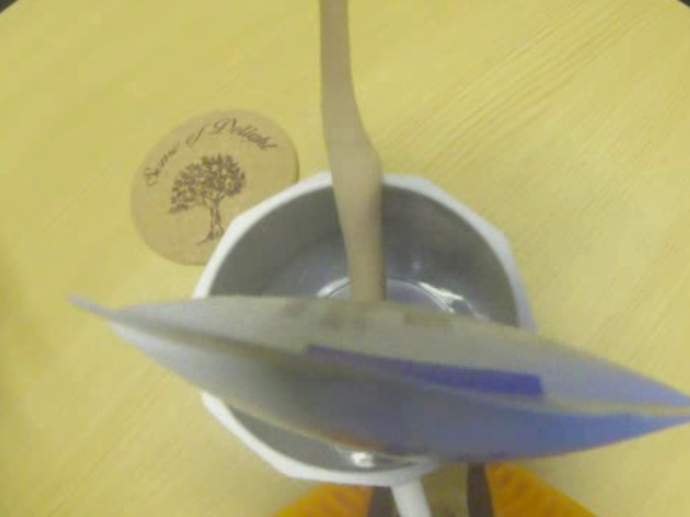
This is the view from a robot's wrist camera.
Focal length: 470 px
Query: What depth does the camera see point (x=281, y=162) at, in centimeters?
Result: It's 23cm away.
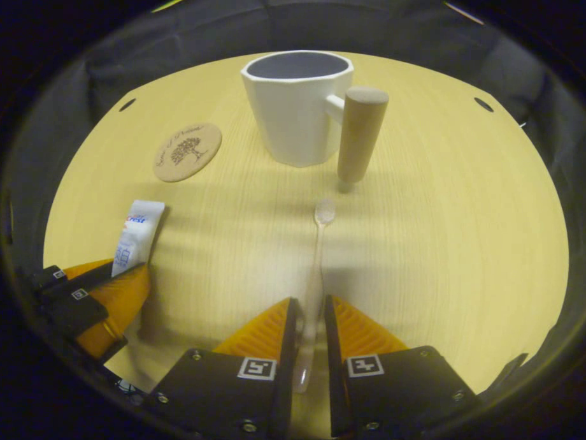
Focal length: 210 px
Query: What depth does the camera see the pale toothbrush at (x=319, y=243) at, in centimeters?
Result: It's 17cm away.
